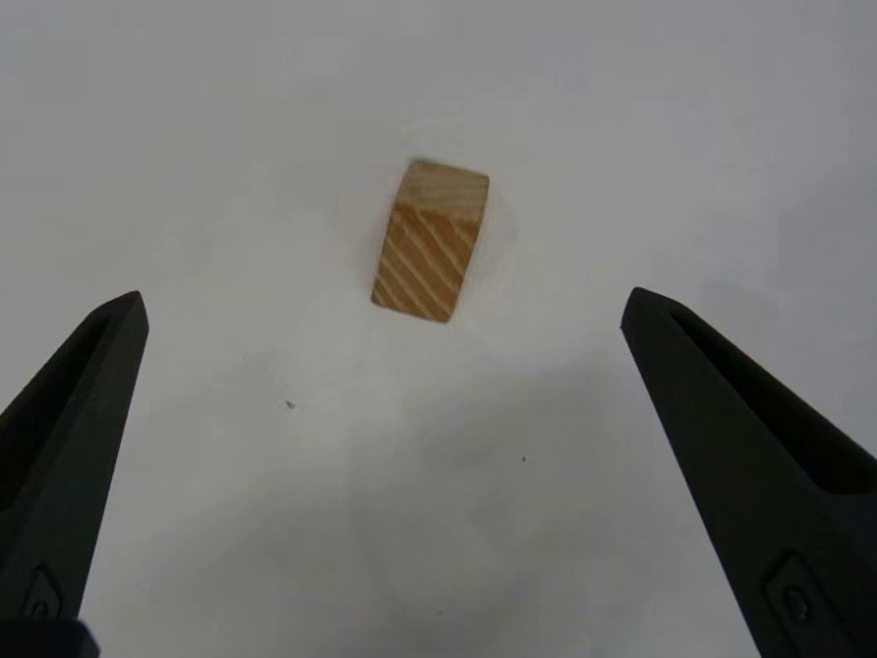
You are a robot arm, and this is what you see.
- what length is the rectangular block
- 47 millimetres
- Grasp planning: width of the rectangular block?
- 24 millimetres
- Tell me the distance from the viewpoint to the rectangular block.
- 180 millimetres
